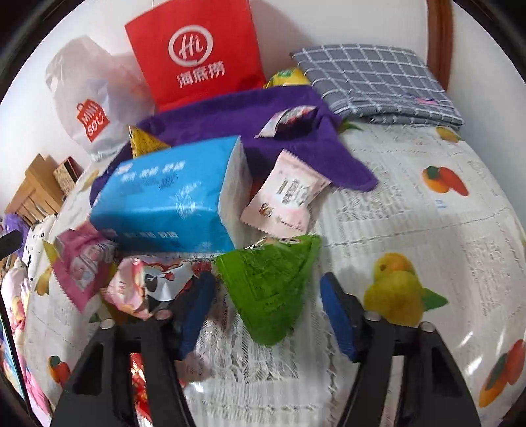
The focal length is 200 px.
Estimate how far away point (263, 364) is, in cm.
10.8
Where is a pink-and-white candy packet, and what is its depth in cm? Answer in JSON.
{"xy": [278, 209], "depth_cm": 15.7}
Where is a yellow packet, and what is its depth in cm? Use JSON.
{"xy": [143, 144], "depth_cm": 25.0}
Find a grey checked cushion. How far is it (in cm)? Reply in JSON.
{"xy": [375, 83], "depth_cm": 26.9}
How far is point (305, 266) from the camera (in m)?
0.116
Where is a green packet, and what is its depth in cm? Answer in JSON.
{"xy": [265, 276], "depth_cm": 9.5}
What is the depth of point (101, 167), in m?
0.336
